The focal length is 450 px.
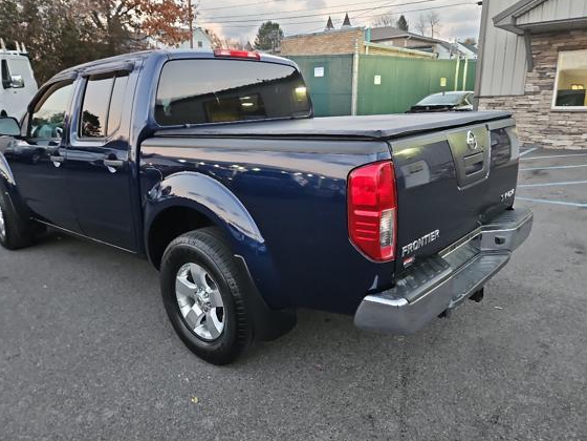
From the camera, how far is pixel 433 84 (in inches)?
944

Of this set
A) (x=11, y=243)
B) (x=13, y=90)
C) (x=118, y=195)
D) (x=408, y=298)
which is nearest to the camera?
(x=408, y=298)

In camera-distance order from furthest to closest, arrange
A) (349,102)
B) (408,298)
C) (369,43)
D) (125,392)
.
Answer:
(369,43) > (349,102) > (125,392) > (408,298)

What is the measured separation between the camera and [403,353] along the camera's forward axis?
9.66 ft

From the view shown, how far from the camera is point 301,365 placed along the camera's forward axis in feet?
9.28

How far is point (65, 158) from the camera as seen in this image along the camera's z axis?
3.66m

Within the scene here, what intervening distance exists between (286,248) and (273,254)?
0.34 feet

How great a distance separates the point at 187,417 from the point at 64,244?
11.8 ft

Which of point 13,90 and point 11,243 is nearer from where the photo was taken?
point 11,243

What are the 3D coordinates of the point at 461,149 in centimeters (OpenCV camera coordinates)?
(92, -39, 249)

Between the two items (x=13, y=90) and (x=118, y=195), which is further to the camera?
(x=13, y=90)

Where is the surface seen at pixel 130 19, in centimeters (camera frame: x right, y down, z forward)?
(-778, -958, 2107)

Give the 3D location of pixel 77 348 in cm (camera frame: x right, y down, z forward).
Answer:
(-147, 87, 304)

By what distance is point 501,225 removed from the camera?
9.62ft

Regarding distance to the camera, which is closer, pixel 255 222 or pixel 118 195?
pixel 255 222

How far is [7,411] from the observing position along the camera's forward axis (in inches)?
96.0

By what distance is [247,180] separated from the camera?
2.36 meters

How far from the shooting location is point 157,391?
259cm

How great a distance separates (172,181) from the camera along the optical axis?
2755 millimetres

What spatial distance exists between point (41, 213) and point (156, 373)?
2492mm

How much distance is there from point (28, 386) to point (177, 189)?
1.46 m

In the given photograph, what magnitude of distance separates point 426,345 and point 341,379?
0.68m

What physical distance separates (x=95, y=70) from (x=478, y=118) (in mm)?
2815
